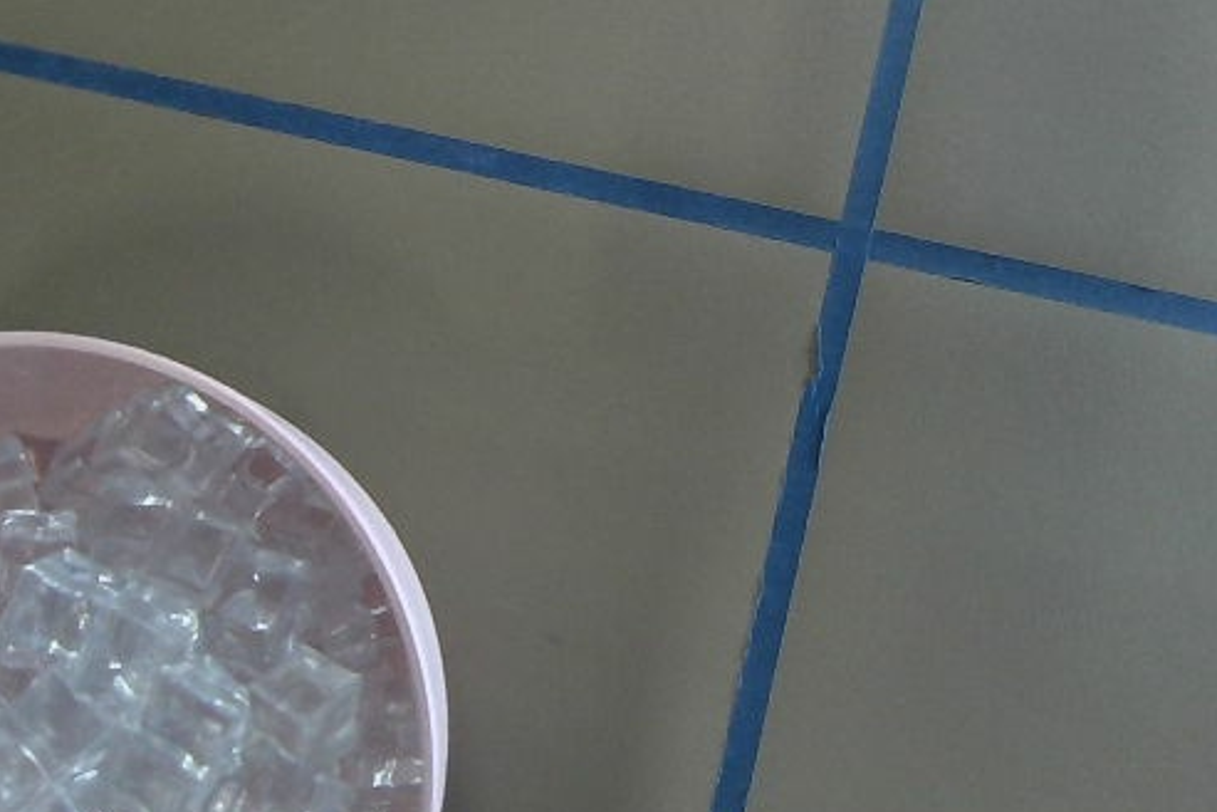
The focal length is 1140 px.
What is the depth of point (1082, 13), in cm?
36.1
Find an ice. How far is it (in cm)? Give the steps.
Pixel: (307, 699)
Edges: (259, 678), (354, 732)
Apparent size = sqrt((354 - 259)**2 + (732 - 678)**2) = 109 px
Actual size ~ 2.8 cm
Depth = focal length * actual size / apparent size = 1140 * 2.8 / 109 = 29.3 cm
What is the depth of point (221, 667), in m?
0.296
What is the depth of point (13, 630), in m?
0.304
